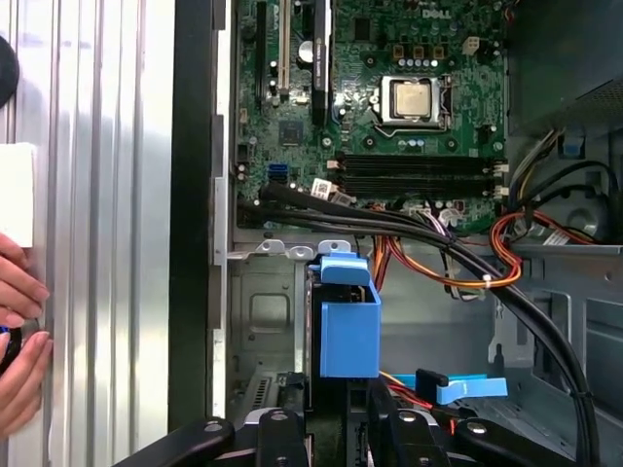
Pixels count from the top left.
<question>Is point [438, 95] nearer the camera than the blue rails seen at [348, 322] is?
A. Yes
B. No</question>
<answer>B.</answer>
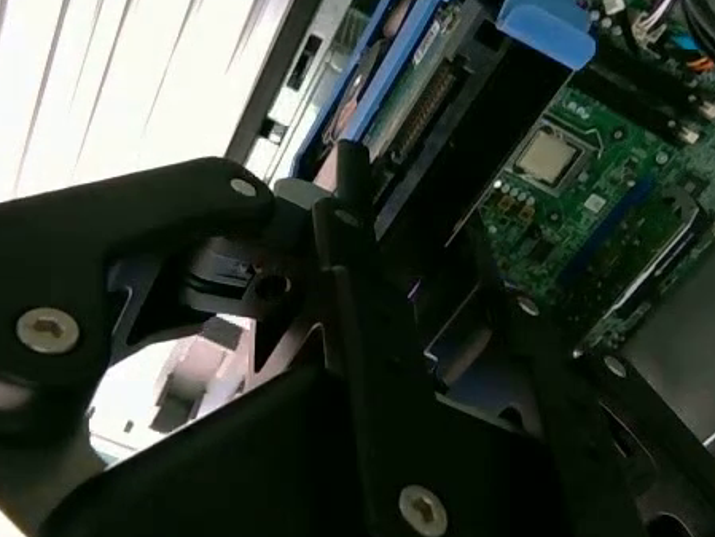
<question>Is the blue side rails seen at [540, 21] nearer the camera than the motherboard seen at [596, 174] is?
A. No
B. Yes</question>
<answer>B.</answer>
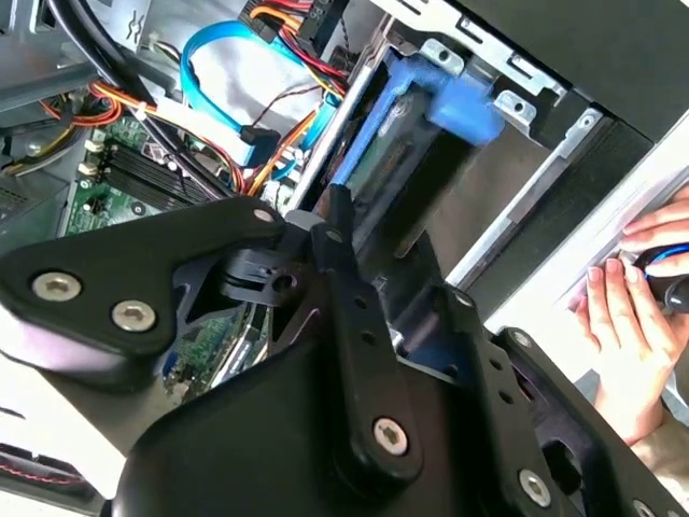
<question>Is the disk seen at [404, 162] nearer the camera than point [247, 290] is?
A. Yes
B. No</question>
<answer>B.</answer>
